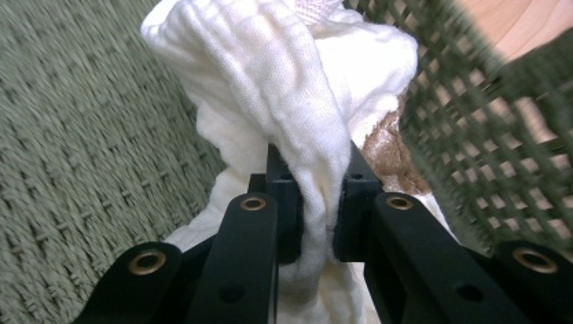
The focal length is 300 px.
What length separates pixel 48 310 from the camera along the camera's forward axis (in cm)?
13.8

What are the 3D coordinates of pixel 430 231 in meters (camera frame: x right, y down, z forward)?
(0.031, 0.015, 0.064)

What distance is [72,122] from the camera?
0.152 metres

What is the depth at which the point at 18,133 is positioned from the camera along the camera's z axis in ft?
0.491

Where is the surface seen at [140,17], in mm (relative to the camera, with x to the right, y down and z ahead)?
(-82, -82, 168)

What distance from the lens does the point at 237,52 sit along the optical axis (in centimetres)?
9.0

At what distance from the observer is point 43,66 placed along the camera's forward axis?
0.156 meters

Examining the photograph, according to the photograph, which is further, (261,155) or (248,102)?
(261,155)

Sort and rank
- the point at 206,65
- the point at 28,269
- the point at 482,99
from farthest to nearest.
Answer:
the point at 28,269 > the point at 482,99 > the point at 206,65

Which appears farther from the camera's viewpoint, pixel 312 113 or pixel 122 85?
pixel 122 85

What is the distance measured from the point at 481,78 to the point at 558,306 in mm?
91

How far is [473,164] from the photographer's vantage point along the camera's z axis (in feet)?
0.457

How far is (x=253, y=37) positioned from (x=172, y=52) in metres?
0.032

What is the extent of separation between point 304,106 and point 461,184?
112 millimetres

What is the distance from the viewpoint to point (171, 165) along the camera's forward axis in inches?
6.10

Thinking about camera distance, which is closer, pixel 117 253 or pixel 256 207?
pixel 256 207

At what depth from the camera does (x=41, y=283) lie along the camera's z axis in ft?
0.460

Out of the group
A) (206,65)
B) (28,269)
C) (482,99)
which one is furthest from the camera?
(28,269)

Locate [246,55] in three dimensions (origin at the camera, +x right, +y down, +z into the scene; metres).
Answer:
(-0.012, -0.032, 0.089)

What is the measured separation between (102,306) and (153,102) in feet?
0.427

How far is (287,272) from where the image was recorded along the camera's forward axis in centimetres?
8.9

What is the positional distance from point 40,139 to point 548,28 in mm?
324
